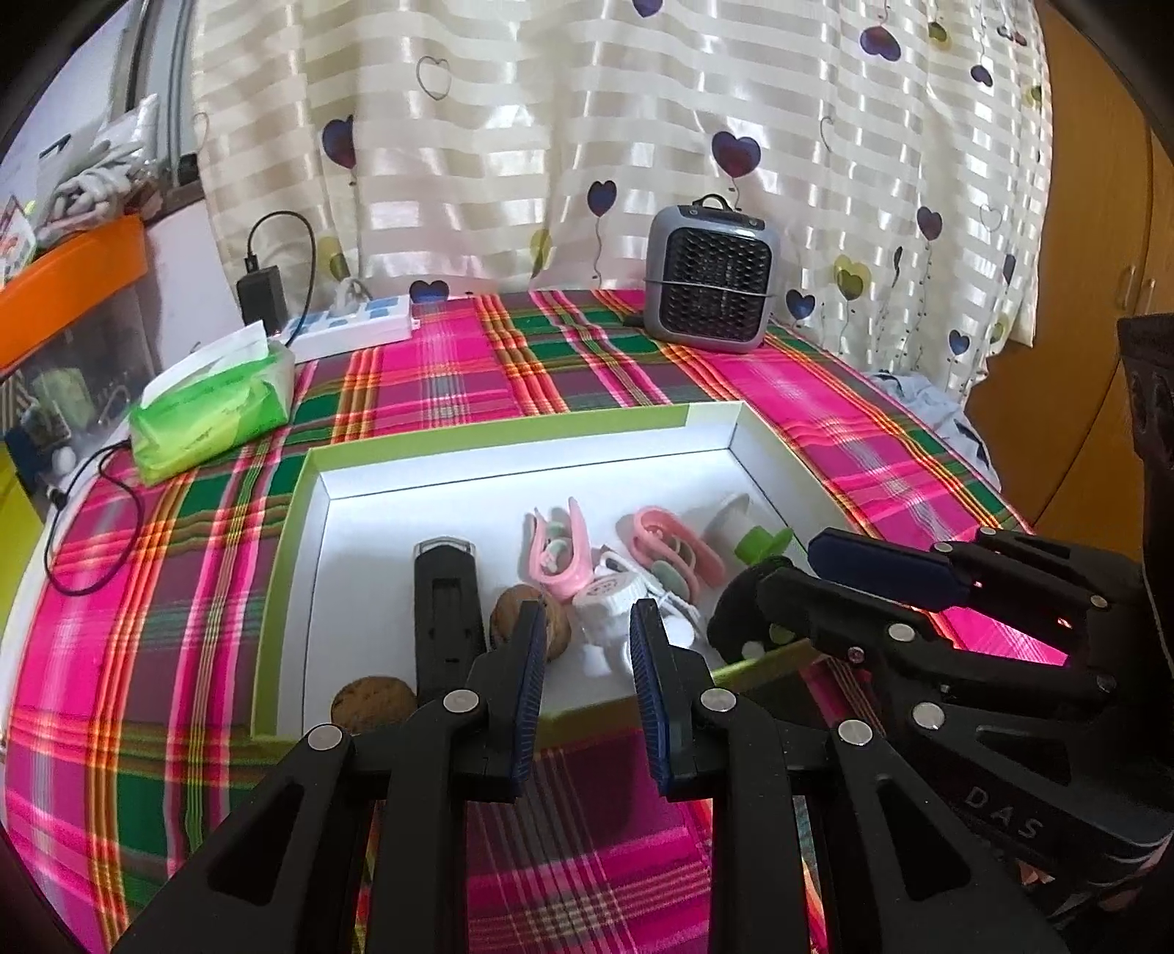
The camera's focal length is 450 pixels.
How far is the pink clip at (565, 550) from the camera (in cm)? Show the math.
True span ≈ 2.4 cm
Edges: (529, 555), (589, 547)
Span in pixels = sqrt((589 - 529)^2 + (555 - 547)^2) = 61 px
Depth = focal length * true span / span in pixels = 450 * 2.4 / 61 = 17.7 cm
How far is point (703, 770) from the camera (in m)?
0.064
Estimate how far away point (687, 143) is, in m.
0.409
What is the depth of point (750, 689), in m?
0.153
